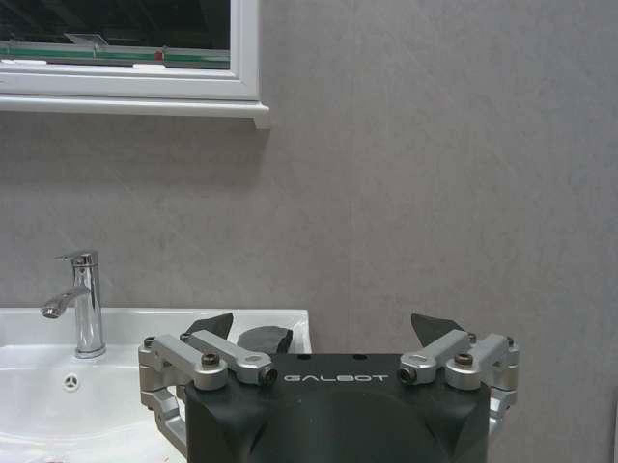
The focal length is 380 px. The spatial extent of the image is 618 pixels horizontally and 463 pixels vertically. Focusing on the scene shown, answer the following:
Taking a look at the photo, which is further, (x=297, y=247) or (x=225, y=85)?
(x=297, y=247)

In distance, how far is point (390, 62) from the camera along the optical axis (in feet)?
2.477

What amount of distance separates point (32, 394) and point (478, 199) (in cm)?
89.8

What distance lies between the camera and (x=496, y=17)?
762 millimetres

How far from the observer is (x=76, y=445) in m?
0.590

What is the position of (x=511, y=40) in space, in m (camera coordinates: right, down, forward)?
(0.428, -0.399, 0.766)

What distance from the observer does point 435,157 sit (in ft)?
2.529

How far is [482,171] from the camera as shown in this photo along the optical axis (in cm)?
77.7

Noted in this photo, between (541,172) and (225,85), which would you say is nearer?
(225,85)

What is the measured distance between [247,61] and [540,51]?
1.991ft

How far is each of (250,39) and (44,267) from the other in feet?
1.936

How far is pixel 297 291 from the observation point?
77.2 cm

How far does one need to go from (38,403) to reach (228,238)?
0.421 metres

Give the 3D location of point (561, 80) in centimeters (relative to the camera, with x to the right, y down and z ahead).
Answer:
(53.8, -32.0, 77.5)

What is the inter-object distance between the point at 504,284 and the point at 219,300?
597 mm

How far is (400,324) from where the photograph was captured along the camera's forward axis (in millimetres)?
789

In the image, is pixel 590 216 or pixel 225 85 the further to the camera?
pixel 590 216

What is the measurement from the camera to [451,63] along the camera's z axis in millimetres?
762

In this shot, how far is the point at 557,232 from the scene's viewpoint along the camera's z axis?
31.16 inches

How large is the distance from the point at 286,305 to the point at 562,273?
59.3 cm

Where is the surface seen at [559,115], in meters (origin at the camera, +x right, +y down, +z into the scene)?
(0.536, -0.249, 0.779)
